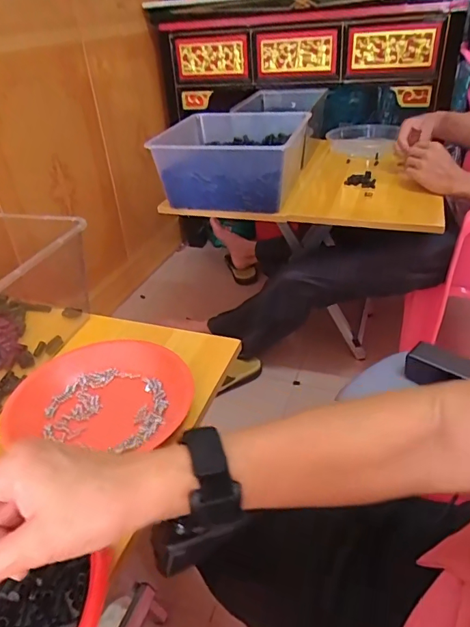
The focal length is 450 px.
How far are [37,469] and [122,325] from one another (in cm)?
38.7

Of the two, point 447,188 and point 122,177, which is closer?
point 447,188

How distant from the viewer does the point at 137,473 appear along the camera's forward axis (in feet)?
0.882

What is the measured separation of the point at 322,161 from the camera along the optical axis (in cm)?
121.8

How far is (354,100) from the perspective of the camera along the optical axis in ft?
5.282

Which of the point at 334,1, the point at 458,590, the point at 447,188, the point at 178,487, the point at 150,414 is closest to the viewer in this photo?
the point at 178,487

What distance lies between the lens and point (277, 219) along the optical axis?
95.0cm

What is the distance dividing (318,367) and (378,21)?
107.9 centimetres

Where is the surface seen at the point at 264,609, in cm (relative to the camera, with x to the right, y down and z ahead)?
(3.0, 30.2, 46.7)

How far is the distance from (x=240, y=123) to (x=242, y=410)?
2.353 feet

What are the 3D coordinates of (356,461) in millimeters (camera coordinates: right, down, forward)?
(82, 100, 308)

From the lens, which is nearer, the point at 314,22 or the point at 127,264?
the point at 314,22

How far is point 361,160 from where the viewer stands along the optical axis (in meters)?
1.199

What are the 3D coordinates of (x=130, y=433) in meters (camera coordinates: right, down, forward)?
(-0.109, 0.125, 0.471)

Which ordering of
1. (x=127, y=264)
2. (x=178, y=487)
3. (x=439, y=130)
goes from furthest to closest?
1. (x=127, y=264)
2. (x=439, y=130)
3. (x=178, y=487)

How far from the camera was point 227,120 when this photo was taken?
108.3 centimetres

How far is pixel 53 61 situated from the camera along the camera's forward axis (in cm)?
115.6

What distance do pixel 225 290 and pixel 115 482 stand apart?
1.460 m

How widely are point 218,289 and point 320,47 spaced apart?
0.857 meters

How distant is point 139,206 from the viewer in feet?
5.249

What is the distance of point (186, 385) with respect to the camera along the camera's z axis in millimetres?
490

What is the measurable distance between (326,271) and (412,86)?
805 mm

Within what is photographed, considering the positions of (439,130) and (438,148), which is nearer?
(438,148)
